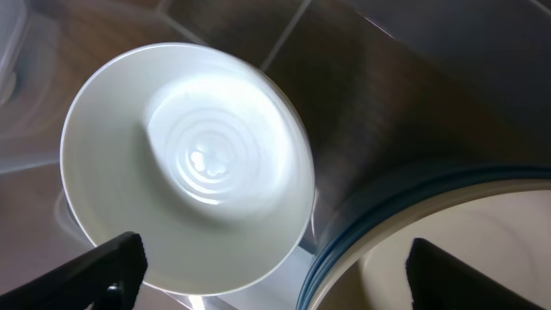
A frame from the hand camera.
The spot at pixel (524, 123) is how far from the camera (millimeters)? Roughly 183 millimeters.
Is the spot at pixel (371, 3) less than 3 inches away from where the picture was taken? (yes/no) No
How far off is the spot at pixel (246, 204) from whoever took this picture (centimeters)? Maybe 18.0 centimeters.
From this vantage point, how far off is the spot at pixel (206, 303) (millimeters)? The depth is 234 millimeters.
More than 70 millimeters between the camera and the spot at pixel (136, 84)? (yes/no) Yes
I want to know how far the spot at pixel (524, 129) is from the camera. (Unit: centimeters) It's about 18.4 centimeters away.
